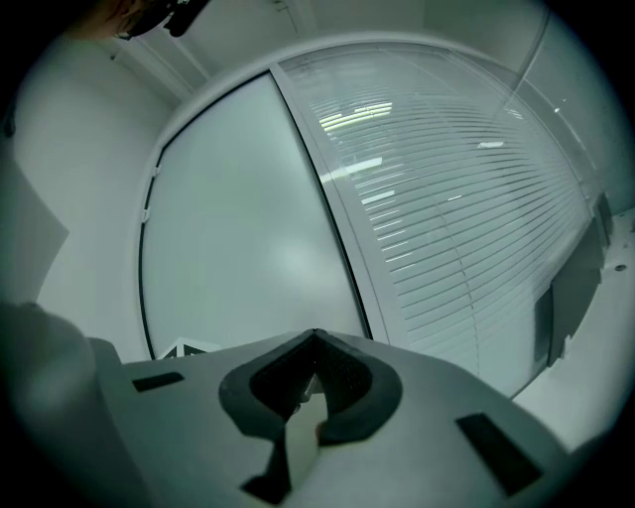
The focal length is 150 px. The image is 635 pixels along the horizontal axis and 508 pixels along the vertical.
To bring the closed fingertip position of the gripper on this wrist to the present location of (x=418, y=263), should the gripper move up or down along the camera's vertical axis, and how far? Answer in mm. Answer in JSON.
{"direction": "up", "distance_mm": 39}

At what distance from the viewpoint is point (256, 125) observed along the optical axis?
0.392m

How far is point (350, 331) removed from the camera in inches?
9.71

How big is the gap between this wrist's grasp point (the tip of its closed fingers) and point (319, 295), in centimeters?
16.5

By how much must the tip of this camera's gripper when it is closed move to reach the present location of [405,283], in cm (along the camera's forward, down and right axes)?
(12.5, -0.5, 15.6)

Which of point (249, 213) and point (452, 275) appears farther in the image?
point (249, 213)

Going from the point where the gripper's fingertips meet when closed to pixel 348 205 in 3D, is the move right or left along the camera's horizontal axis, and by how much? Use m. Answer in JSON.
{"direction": "right", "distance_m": 0.064}

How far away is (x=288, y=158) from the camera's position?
1.094ft

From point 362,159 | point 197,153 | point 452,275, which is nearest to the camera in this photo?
point 452,275

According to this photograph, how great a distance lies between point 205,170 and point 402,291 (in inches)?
26.72

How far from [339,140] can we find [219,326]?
1.753 ft

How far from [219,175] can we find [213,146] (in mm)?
200

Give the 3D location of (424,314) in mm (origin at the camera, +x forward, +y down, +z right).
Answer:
(217, 102, 184)

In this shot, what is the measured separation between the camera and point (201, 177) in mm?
417

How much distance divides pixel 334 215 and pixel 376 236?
82mm

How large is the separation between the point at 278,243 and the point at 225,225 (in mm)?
170

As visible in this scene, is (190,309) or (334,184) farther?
(190,309)

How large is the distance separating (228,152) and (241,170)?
0.135 meters

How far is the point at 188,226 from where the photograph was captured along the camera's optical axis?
1.294ft

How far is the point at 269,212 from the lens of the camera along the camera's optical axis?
32.1cm

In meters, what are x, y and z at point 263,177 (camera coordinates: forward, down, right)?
(0.342, -0.198, -0.137)

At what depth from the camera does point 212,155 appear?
0.424 metres

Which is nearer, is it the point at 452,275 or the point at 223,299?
the point at 452,275

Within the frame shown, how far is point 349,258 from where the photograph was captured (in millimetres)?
244

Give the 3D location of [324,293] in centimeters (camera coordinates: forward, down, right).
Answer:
(26.9, 7.0, 1.3)

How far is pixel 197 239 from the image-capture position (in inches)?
14.61

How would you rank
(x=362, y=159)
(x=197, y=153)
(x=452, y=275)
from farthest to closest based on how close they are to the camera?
(x=197, y=153)
(x=362, y=159)
(x=452, y=275)
